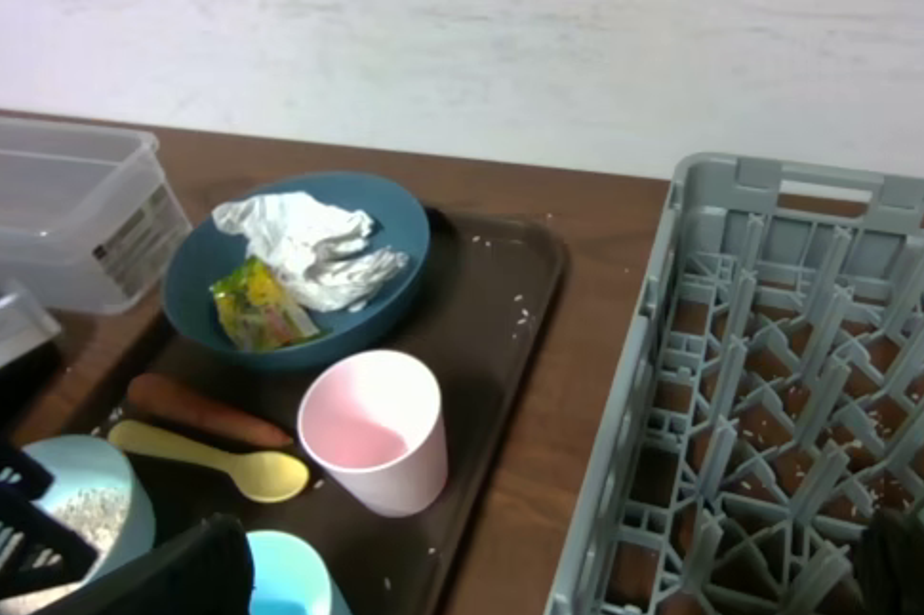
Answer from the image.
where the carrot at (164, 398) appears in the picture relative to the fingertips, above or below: Above
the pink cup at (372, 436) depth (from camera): 37.5 centimetres
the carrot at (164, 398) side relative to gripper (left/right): Left
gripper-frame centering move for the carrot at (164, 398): Left 25.9 centimetres; down 13.9 centimetres
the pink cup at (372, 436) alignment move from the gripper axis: Left 10.5 centimetres; down 13.8 centimetres
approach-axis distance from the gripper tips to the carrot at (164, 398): 28.8 centimetres
